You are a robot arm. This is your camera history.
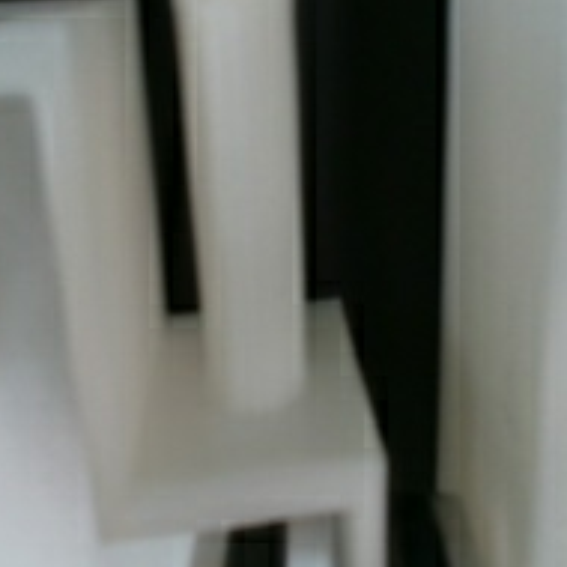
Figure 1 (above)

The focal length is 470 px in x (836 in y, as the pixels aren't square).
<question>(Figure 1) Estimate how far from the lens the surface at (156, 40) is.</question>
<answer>About 0.072 metres from the camera.</answer>
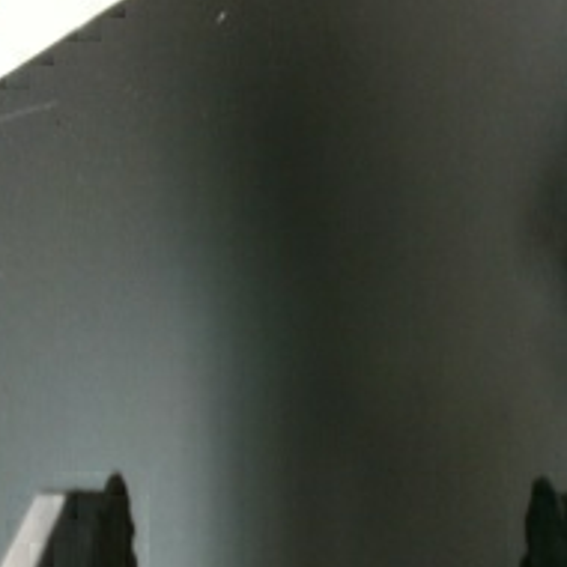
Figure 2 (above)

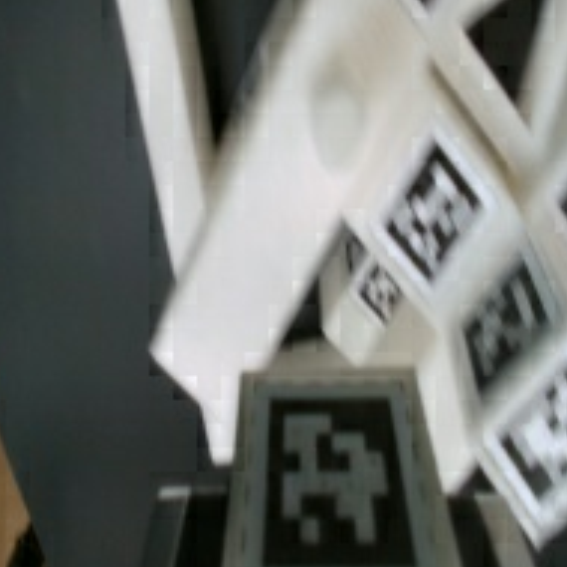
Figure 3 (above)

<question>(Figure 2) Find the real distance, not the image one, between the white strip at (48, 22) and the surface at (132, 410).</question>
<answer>My estimate is 0.064 metres.</answer>
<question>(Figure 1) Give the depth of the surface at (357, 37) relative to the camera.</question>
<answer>0.077 metres.</answer>
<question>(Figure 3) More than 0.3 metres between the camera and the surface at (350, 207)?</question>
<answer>no</answer>
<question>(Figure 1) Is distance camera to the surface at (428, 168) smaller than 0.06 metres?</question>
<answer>no</answer>
